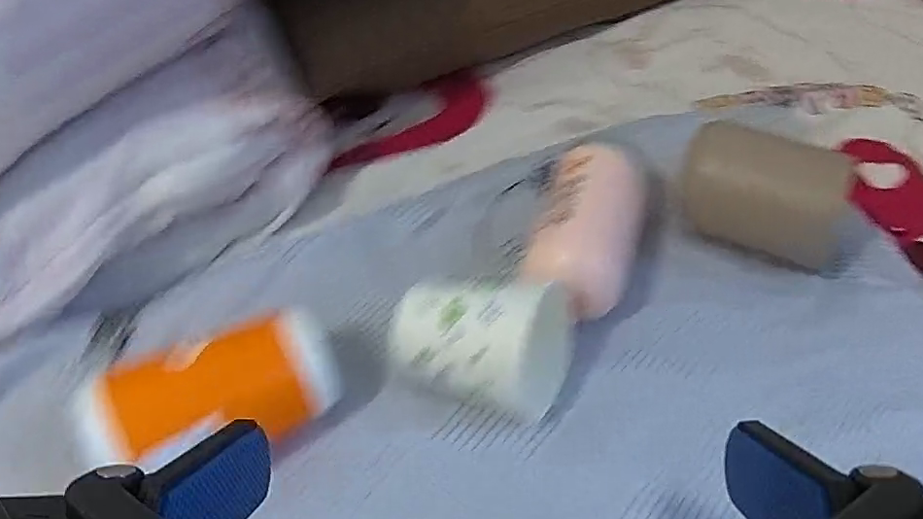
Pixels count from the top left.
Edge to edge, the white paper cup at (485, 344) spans 5.8 cm.
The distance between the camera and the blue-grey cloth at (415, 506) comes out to 33.8 cm.
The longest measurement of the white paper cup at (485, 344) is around 9.0 cm.
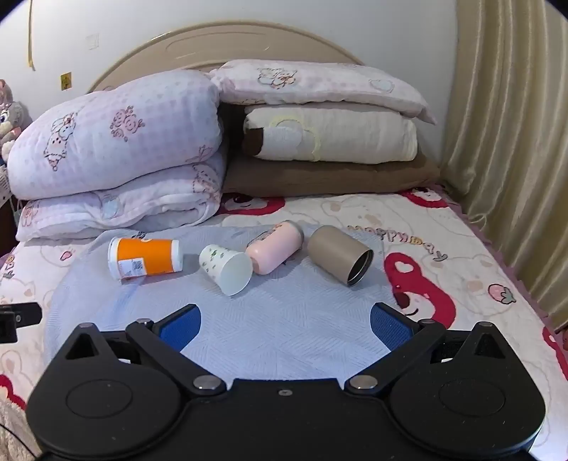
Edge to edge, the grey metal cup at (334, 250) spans 6.9 cm.
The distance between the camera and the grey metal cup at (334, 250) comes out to 42.6 cm.
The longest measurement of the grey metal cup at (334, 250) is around 11.4 cm.
